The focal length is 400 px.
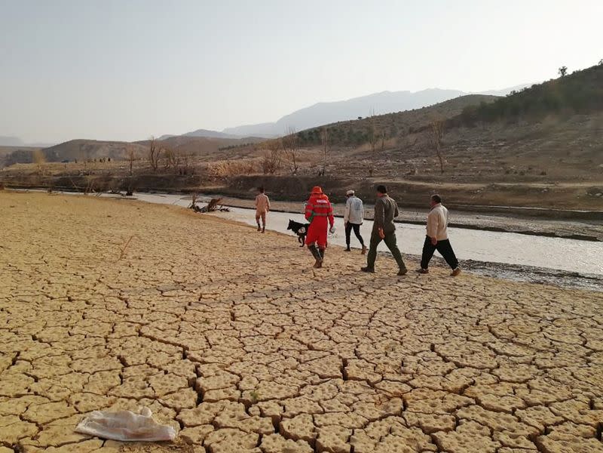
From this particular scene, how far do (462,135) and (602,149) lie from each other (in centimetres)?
1882

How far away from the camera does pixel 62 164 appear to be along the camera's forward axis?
199 feet

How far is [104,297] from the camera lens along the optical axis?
18.2ft

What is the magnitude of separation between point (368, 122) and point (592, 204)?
5341 cm

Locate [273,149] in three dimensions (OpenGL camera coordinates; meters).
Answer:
(-2.76, 7.54, -38.78)

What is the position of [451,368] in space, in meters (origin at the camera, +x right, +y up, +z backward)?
(1.46, -1.38, -3.88)

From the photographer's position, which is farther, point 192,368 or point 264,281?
point 264,281

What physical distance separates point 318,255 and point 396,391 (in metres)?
4.08

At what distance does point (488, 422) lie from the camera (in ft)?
10.1

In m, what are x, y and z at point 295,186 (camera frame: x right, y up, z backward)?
(-0.44, 2.72, -27.34)

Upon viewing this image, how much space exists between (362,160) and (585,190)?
22927mm

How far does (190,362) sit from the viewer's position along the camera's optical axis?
3.86 m

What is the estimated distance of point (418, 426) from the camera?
9.85 feet

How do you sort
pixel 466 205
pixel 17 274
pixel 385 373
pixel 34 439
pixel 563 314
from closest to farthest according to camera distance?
pixel 34 439 < pixel 385 373 < pixel 563 314 < pixel 17 274 < pixel 466 205

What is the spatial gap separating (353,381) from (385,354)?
0.65 m

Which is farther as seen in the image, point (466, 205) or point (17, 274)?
point (466, 205)

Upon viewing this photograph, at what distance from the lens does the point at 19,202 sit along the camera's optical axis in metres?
18.7

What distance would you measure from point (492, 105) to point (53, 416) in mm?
48201

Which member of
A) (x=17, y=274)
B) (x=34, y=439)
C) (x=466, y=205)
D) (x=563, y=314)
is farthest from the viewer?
(x=466, y=205)

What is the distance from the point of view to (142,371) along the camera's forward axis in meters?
3.65

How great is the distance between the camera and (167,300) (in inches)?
220

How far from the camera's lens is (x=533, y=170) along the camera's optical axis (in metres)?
22.5
